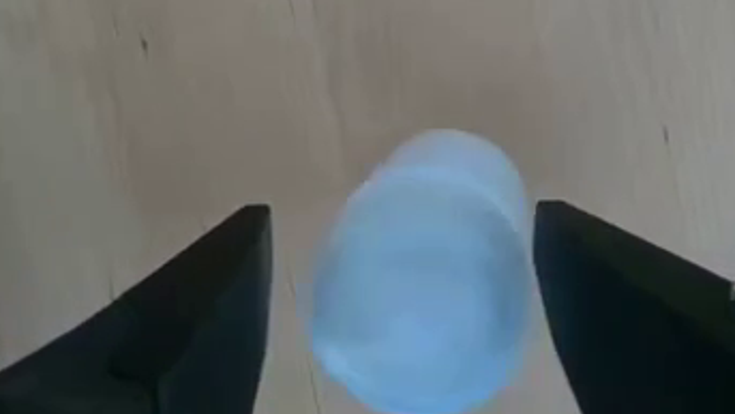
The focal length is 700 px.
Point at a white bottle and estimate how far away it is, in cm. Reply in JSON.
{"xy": [425, 267], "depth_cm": 9.0}
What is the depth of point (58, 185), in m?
0.15
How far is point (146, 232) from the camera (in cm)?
15.6
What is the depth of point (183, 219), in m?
0.15
